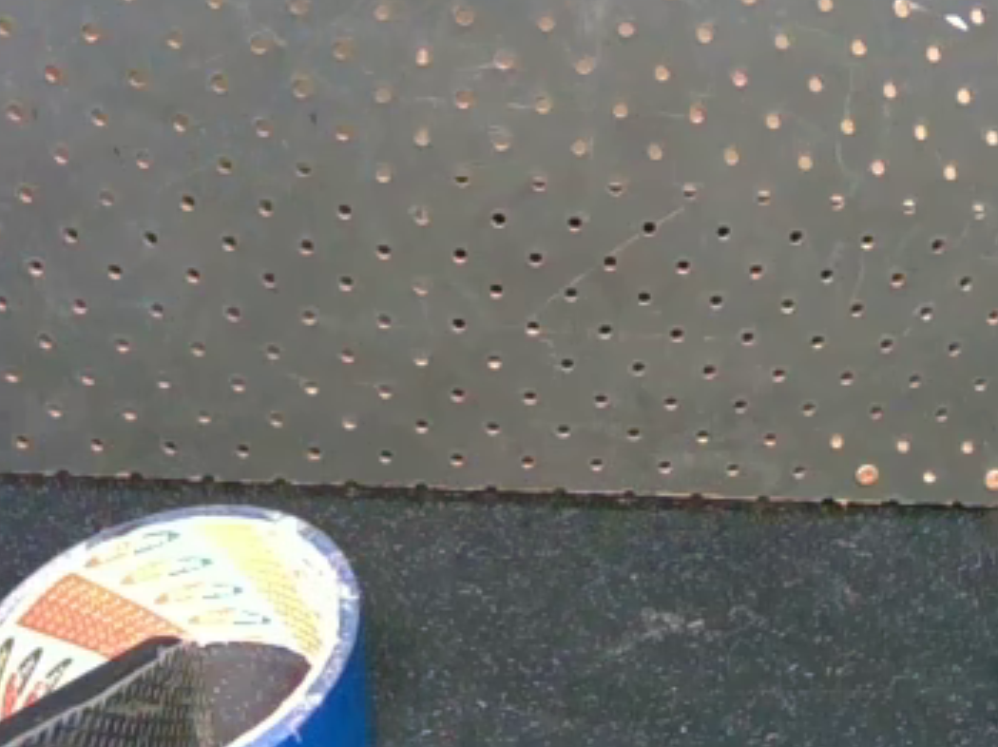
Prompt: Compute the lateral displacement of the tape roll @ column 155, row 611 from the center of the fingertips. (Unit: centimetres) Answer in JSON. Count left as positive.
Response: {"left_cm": 13.7}

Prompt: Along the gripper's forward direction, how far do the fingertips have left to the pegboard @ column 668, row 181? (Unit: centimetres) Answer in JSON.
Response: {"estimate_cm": 23.2}

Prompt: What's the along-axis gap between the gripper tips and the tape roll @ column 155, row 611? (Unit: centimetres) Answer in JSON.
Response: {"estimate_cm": 12.1}

